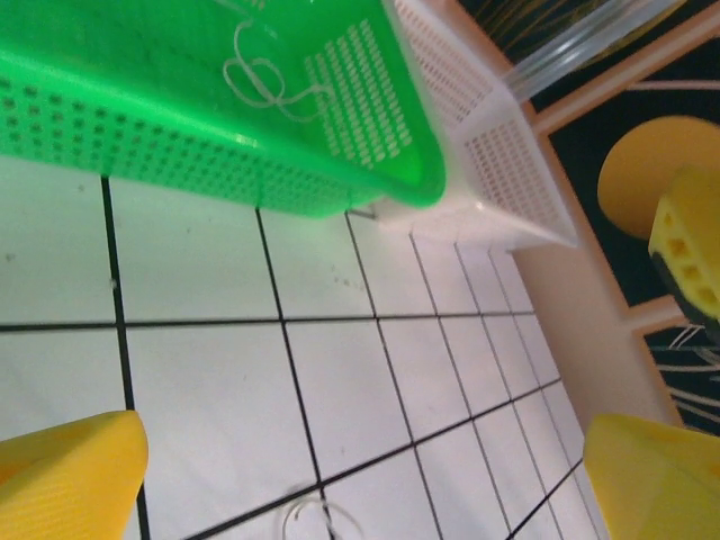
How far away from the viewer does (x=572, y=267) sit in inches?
27.42

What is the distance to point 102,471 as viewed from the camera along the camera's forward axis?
3.14 inches

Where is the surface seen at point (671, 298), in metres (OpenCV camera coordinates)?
(0.438, 0.037, 0.617)

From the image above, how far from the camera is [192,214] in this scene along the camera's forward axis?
0.871 ft

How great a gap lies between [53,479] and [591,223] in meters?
0.752

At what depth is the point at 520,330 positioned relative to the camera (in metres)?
0.588

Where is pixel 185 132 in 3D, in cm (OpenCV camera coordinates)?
(-6.3, -5.1, 16.2)

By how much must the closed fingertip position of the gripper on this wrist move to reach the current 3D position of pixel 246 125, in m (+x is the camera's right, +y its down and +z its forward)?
(-0.046, -0.093, 0.085)

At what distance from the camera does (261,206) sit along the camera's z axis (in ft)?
0.971

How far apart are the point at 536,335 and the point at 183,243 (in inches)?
20.69

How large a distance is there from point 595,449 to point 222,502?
18.0 cm

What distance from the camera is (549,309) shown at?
709mm

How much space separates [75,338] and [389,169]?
0.777 ft

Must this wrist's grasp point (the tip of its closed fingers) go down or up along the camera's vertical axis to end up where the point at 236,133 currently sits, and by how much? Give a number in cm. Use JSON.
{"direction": "up", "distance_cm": 8.9}

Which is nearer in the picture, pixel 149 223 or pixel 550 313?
pixel 149 223

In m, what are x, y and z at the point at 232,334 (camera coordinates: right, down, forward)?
(-0.071, 0.035, 0.252)

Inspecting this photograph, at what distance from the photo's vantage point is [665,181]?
63.1cm

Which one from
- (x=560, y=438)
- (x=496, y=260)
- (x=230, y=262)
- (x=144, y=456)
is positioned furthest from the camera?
(x=496, y=260)

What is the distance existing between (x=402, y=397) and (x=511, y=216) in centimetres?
17.8

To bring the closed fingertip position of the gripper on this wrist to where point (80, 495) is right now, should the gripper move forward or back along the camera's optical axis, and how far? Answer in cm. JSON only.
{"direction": "back", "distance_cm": 2.0}

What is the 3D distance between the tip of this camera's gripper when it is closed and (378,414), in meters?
0.233

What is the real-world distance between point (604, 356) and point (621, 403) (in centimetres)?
6.9

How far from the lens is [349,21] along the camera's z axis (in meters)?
0.383

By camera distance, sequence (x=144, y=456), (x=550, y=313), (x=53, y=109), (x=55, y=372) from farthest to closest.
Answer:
(x=550, y=313), (x=55, y=372), (x=53, y=109), (x=144, y=456)

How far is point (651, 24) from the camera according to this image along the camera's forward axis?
2.142 feet

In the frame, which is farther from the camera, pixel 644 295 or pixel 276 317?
pixel 644 295

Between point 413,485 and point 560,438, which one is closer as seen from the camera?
point 413,485
